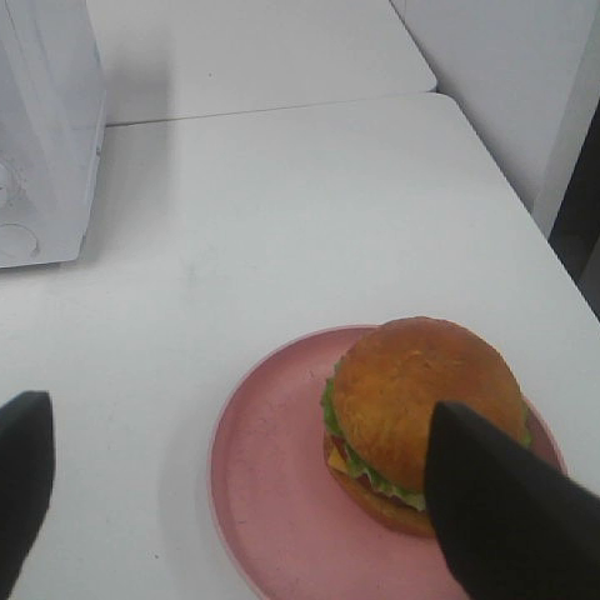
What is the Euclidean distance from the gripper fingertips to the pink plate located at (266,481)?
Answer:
29.3 centimeters
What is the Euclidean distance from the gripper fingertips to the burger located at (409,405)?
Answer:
21.6 centimeters
